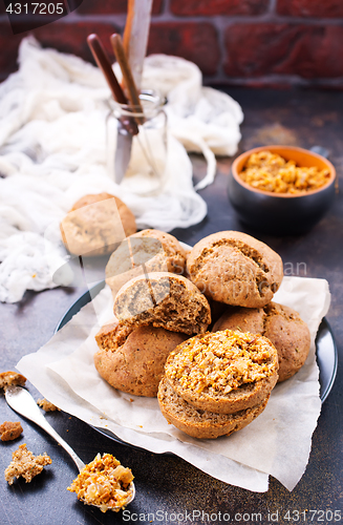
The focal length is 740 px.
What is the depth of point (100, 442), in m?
0.625
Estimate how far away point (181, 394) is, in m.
0.592
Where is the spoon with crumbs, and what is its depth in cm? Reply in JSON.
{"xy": [91, 475], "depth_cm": 57.7}
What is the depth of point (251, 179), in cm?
86.6
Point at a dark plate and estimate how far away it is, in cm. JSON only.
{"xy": [320, 348], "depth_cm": 67.6}
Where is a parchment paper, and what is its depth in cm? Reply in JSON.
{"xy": [147, 420], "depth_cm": 62.3}
